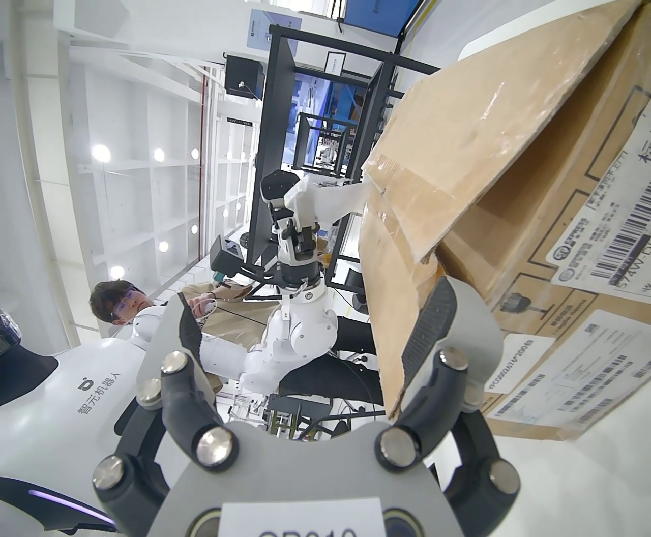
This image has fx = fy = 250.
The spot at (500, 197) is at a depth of 5 in.
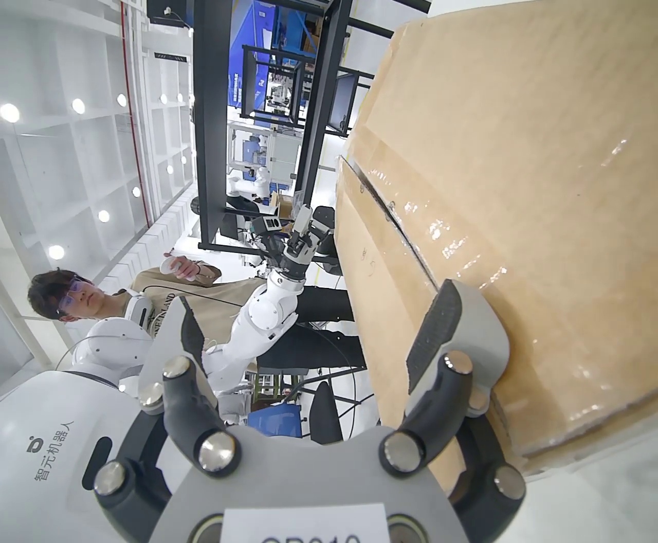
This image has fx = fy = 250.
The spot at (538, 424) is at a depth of 3 in.
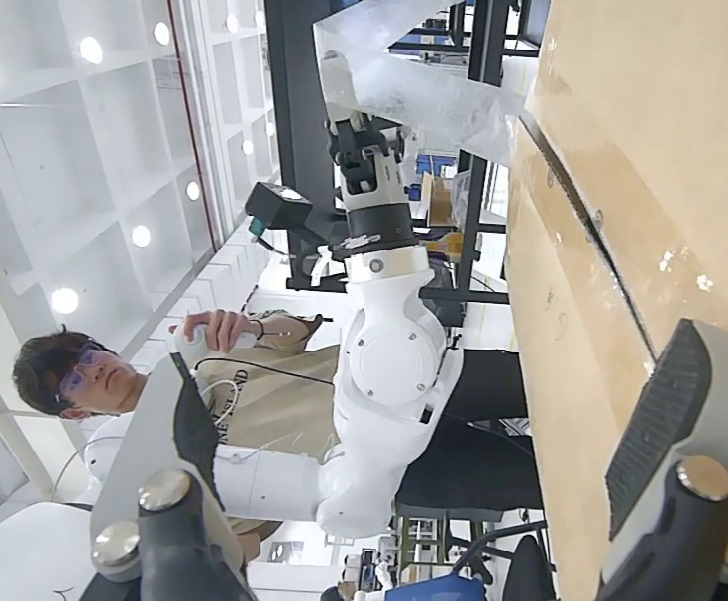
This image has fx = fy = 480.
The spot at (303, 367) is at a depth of 43 in.
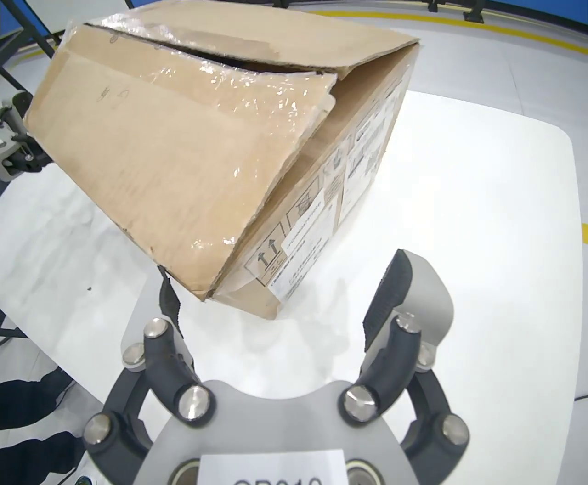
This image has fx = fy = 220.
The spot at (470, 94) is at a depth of 44 in.
